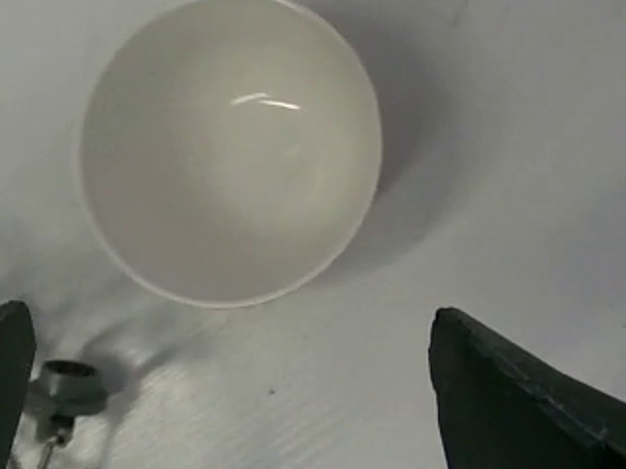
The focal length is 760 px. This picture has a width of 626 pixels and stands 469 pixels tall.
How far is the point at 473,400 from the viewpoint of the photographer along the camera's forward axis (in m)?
0.120

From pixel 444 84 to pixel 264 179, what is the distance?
86 millimetres

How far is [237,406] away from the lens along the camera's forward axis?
0.329 m

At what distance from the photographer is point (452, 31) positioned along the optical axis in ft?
1.056

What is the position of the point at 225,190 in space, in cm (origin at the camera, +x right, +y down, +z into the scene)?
(-3.9, -1.9, 33.6)

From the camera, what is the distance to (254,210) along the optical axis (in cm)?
33.3

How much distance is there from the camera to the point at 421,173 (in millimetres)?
321

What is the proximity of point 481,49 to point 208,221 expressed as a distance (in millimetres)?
136

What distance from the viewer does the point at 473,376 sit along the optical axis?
0.120m

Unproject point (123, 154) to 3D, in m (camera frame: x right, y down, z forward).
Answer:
(-0.077, -0.033, 0.304)

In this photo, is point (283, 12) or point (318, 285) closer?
point (283, 12)

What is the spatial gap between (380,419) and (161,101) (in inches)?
6.32

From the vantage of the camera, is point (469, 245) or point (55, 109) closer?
point (469, 245)

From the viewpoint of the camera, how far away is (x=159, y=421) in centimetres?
33.5

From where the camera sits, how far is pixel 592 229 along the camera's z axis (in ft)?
1.008

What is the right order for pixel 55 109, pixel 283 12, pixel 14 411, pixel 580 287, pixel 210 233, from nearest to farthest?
pixel 14 411 < pixel 283 12 < pixel 580 287 < pixel 210 233 < pixel 55 109

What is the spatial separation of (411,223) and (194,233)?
91mm

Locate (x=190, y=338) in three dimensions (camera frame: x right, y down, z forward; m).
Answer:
(-0.054, 0.046, 0.335)

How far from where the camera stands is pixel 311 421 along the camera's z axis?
0.323m

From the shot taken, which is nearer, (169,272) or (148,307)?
(169,272)

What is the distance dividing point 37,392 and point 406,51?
0.212 metres

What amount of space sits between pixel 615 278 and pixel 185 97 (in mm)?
189

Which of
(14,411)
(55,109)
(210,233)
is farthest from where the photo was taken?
(55,109)
